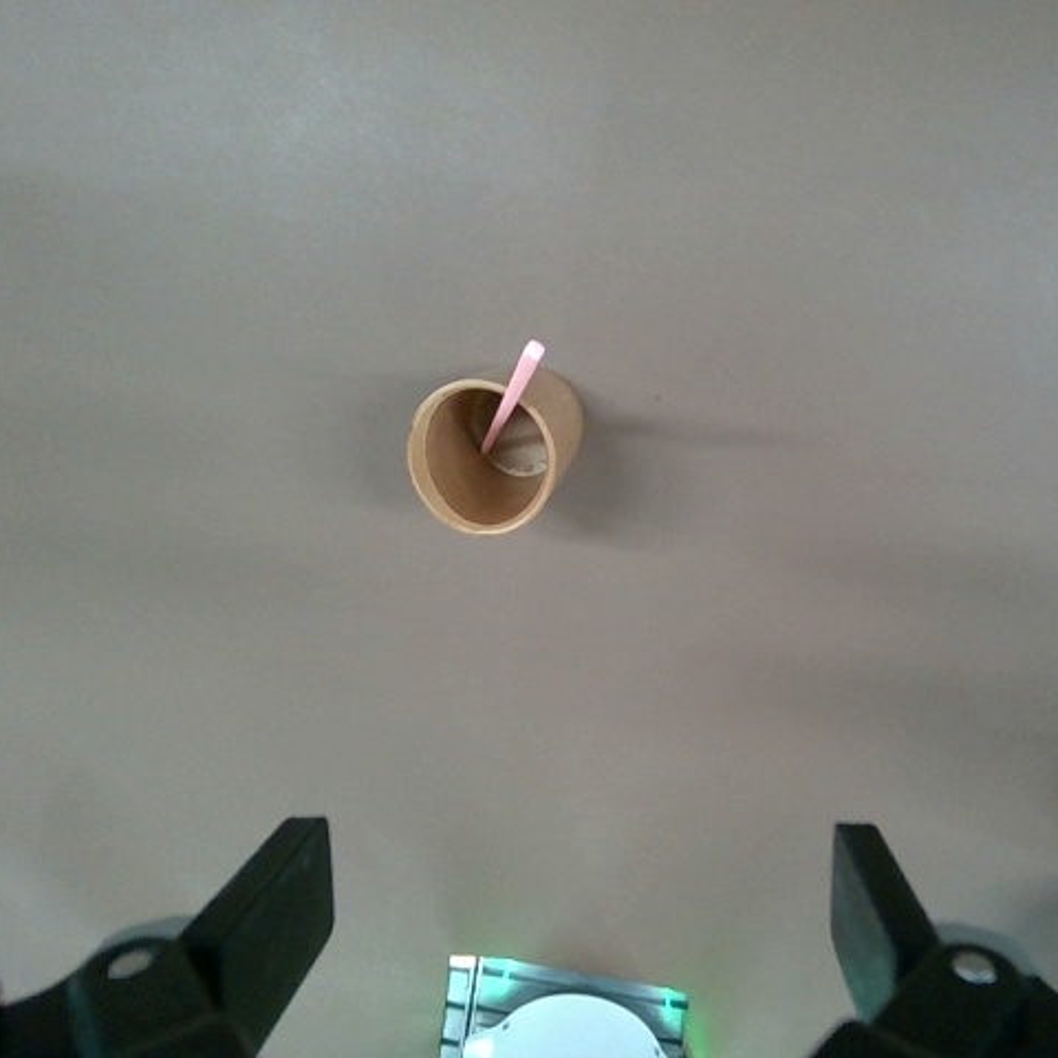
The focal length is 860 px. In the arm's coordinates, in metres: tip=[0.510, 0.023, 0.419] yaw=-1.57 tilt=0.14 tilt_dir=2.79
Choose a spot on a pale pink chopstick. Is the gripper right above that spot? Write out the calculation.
Pale pink chopstick: pixel (532, 353)
Spot straight below the gripper: (654, 469)
Offset right in the image ≈ -0.044 m
Offset up in the image ≈ 0.084 m
Image right, in the arm's axes = (cos(yaw), sin(yaw)) = (cos(-1.57), sin(-1.57)) = (0.001, -1.000)
Image up, in the arm's axes = (-sin(yaw), cos(yaw)) = (1.000, 0.001)
Move = offset right × image right + offset up × image up = -0.044 × (0.001, -1.000) + 0.084 × (1.000, 0.001) = (0.084, 0.044) m
New position = tip + move = (0.510, 0.023) + (0.084, 0.044) = (0.594, 0.067) m
Length of the move = √(0.084² + 0.044²) = 0.095 m
Lined up (within 0.02 m)? 0.095 ≥ 0.02, so no
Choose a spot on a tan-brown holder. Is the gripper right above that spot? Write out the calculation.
Tan-brown holder: pixel (492, 494)
Spot straight below the gripper: (654, 469)
Offset right in the image ≈ -0.095 m
Offset up in the image ≈ -0.003 m
Image right, in the arm's axes = (cos(yaw), sin(yaw)) = (cos(-1.57), sin(-1.57)) = (0.001, -1.000)
Image up, in the arm's axes = (-sin(yaw), cos(yaw)) = (1.000, 0.001)
Move = offset right × image right + offset up × image up = -0.095 × (0.001, -1.000) + (-0.003) × (1.000, 0.001) = (-0.003, 0.095) m
New position = tip + move = (0.510, 0.023) + (-0.003, 0.095) = (0.507, 0.118) m
Length of the move = √((-0.003)² + 0.095²) = 0.095 m
Lined up (within 0.02 m)? 0.095 ≥ 0.02, so no
